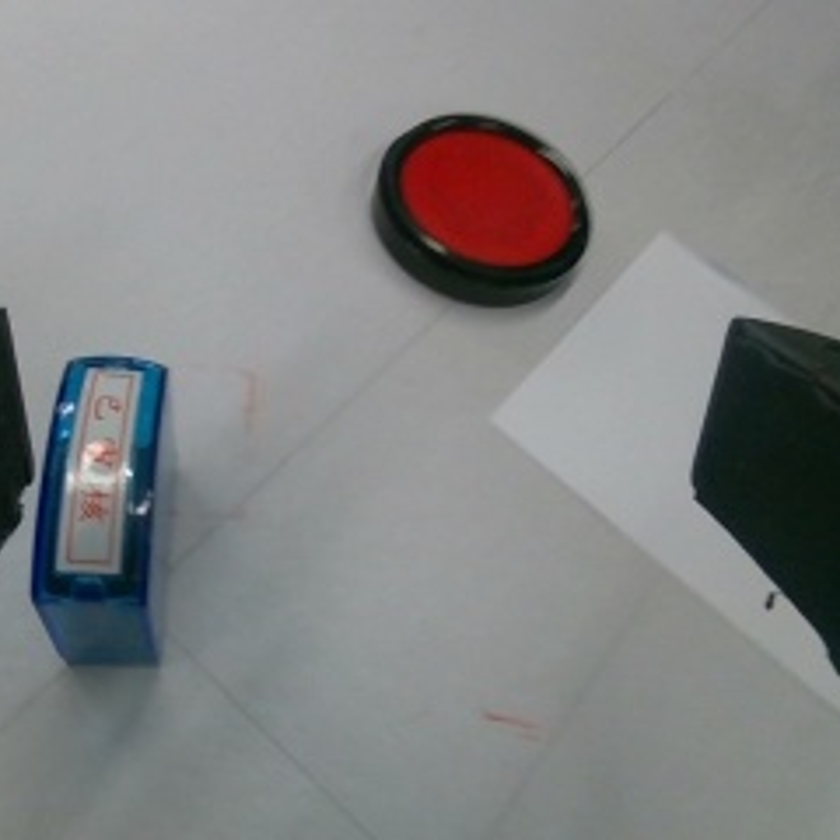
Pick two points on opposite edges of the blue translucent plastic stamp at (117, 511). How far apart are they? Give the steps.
Physical size ≈ 2.0 cm
Endpoints: (41, 506), (163, 515)
Apparent size = sqrt((163 - 41)^2 + (515 - 506)^2) = 122 px
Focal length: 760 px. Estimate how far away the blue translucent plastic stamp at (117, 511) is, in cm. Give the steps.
Depth = focal length * physical size / apparent size = 760 * 2.0 / 122 = 12.5 cm
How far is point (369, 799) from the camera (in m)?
0.163
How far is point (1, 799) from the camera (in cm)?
15.3
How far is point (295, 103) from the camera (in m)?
0.261
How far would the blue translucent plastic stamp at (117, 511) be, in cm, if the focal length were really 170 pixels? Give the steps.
Depth = focal length * physical size / apparent size = 170 * 2.0 / 122 = 2.8 cm
